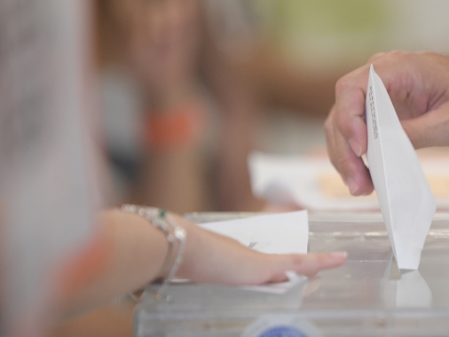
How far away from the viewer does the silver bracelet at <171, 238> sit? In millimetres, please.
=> 801 mm
